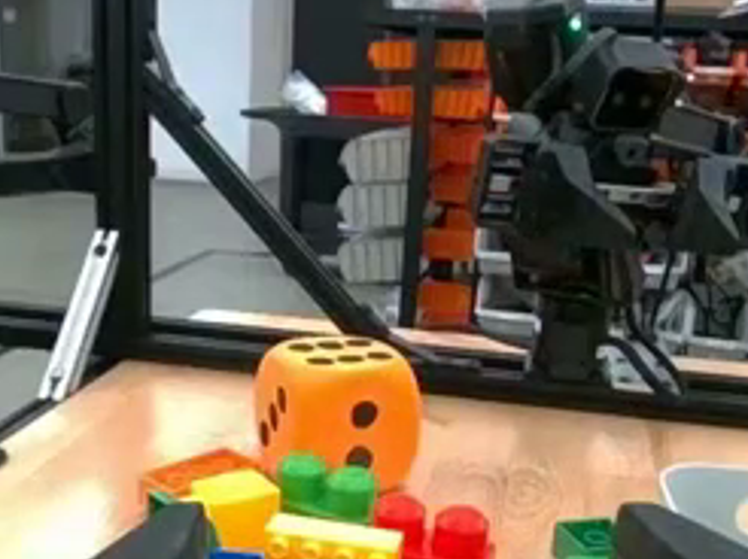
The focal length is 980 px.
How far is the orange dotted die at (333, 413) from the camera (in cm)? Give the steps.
True size ≈ 10.0 cm
Edges: (256, 413), (421, 413)
Size in the image = 421 − 256 = 165 px
Depth = focal length × true size ÷ size in the image = 980 × 10.0 ÷ 165 = 59.4 cm
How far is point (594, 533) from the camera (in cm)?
49.7
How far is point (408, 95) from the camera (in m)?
2.855
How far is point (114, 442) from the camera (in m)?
0.651
